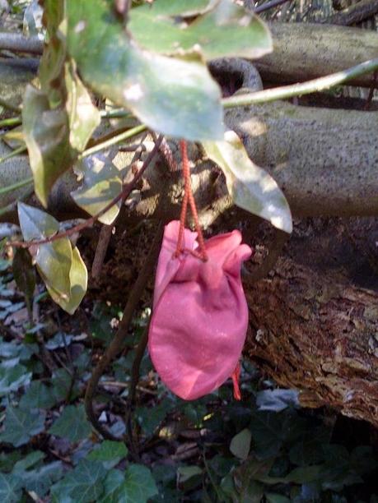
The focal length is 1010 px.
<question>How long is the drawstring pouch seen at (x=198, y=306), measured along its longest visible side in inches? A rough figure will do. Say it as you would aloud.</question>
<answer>Seven inches.</answer>
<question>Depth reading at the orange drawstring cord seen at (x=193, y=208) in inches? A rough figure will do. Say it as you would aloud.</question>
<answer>Twenty-four inches.</answer>
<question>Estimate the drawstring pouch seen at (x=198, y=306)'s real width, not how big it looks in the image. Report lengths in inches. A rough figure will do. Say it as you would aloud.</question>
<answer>Two inches.</answer>
